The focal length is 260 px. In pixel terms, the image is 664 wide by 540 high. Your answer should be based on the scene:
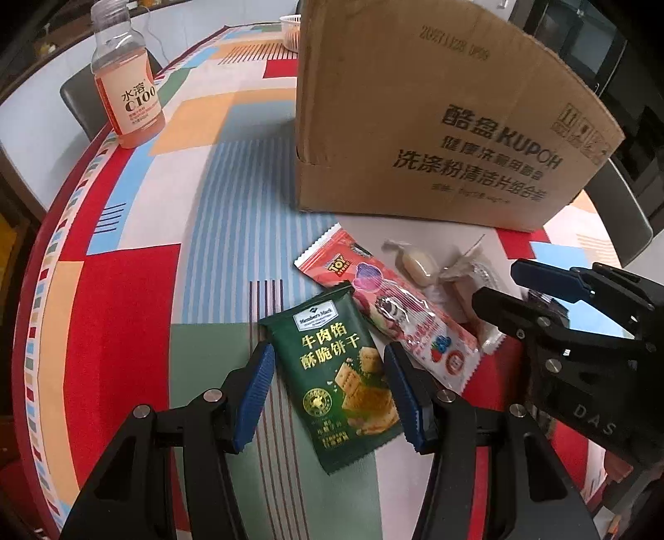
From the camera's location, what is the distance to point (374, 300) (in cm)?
13.7

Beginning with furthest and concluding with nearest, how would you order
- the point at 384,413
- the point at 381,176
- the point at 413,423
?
the point at 381,176, the point at 384,413, the point at 413,423

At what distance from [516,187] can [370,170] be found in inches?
4.36

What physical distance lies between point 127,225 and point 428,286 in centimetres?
22.7

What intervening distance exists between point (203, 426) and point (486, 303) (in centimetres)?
13.7

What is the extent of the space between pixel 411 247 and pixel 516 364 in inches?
4.62

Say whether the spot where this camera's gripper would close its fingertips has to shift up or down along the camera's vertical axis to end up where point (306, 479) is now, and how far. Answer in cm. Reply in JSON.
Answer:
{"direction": "down", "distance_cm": 6.7}

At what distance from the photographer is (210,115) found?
8.59 inches

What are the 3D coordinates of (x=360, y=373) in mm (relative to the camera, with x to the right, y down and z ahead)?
(15, 44, 117)

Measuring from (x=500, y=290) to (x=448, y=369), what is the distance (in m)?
0.059

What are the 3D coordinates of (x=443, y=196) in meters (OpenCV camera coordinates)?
(0.076, -0.057, 0.151)

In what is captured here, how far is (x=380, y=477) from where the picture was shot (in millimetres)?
107

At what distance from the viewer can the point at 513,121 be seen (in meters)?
0.088

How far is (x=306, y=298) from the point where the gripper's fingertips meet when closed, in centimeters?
3.3

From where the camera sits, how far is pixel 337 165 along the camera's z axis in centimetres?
12.7

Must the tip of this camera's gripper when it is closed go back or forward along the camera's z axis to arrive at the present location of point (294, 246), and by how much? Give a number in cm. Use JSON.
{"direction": "forward", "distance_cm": 2.8}

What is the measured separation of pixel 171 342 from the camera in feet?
0.408

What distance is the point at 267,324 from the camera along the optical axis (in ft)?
0.410

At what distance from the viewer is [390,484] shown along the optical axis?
10.5cm

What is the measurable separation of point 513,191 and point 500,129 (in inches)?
2.48

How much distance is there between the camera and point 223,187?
17.4cm

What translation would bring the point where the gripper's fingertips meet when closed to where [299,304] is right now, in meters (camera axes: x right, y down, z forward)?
(-0.016, -0.023, 0.013)

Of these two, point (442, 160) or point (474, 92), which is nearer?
point (474, 92)

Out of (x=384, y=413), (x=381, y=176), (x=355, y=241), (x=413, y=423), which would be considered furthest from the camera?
(x=355, y=241)

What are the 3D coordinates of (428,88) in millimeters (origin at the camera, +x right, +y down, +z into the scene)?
(43, -85, 82)

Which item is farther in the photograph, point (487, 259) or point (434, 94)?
point (487, 259)

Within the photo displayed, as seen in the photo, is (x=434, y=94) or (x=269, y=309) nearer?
(x=434, y=94)
